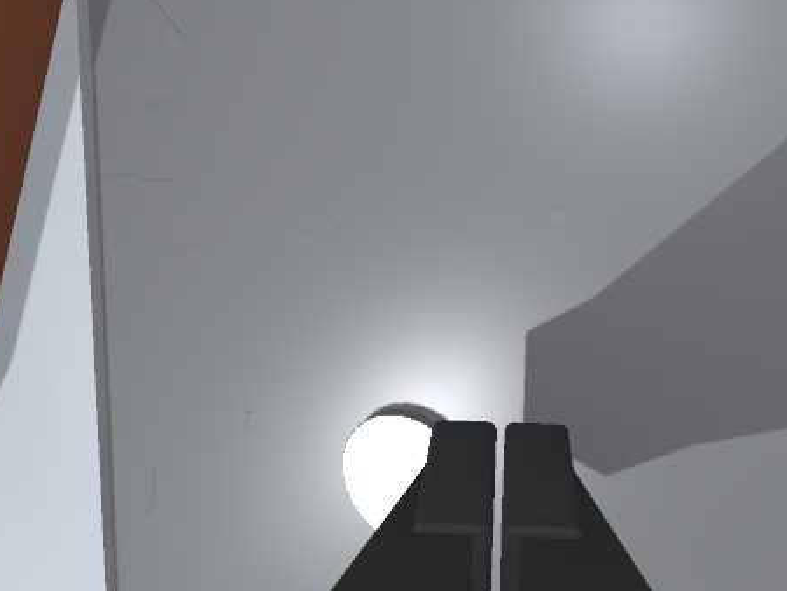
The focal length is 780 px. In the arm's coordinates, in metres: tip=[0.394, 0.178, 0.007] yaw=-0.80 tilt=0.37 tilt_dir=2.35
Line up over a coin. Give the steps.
Coin: pixel (385, 460)
Going straight down, the gripper lands at: (526, 437)
Gap right in the image ≈ -0.020 m
Gap up in the image ≈ -0.008 m
Image right, in the arm's axes = (cos(yaw), sin(yaw)) = (cos(-0.80), sin(-0.80)) = (0.697, -0.717)
Image up, in the arm's axes = (-sin(yaw), cos(yaw)) = (0.717, 0.697)
Move = gap right · image right + gap up · image up = -0.020 · (0.697, -0.717) + (-0.008) · (0.717, 0.697) = (-0.020, 0.009) m
New position = tip + move = (0.394, 0.178) + (-0.020, 0.009) = (0.374, 0.187) m
Distance to move = √((-0.020)² + 0.009²) = 0.022 m
Already lined up (within 0.02 m)? 0.022 ≥ 0.02, so no
